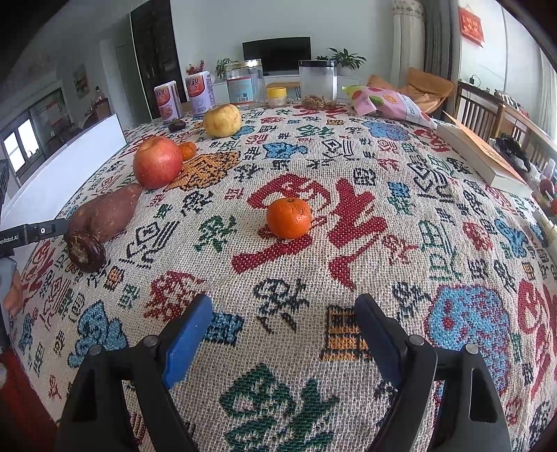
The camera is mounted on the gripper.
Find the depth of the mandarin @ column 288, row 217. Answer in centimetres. Estimated at 14.3 cm.
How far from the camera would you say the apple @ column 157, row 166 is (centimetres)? Roughly 20.2 cm from the viewpoint.
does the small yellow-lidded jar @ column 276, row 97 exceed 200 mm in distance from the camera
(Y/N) Y
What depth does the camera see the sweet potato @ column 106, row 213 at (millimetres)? The depth is 157 mm.
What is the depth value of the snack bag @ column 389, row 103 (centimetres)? I'd estimate 32.9 cm.
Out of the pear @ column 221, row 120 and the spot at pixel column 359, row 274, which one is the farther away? The pear @ column 221, row 120 is deeper.
